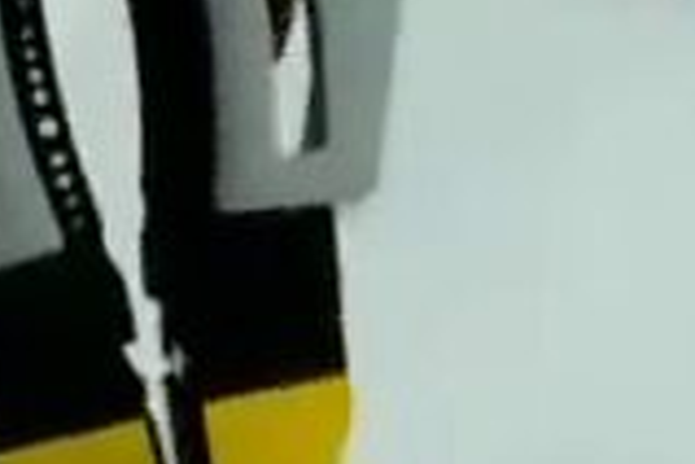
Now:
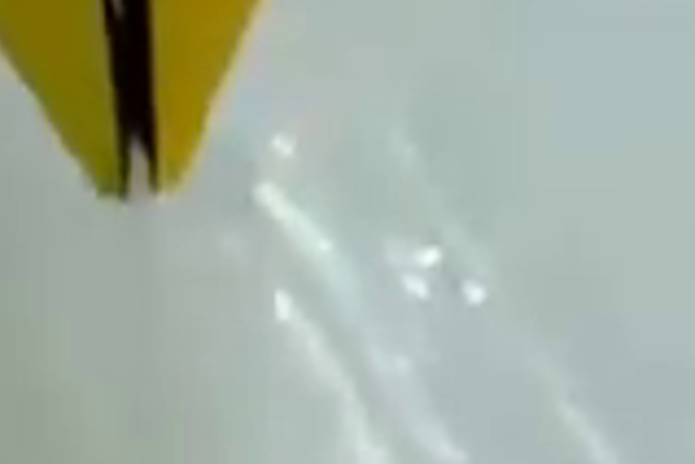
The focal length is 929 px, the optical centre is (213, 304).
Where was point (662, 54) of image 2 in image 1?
[667, 251]
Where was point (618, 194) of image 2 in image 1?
[630, 437]
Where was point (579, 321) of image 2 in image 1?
out of view
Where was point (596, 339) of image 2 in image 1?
out of view
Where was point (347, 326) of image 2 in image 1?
out of view
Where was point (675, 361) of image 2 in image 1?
out of view
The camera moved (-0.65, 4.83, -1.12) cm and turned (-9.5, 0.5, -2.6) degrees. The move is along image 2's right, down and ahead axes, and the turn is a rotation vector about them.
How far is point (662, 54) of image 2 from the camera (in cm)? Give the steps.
In image 1: (667, 251)
Lens distortion: too large to triangulate
Depth ≈ 48.4 cm
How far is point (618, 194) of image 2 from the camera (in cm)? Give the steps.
In image 1: (630, 437)
Lens distortion: too large to triangulate
Depth ≈ 35.5 cm
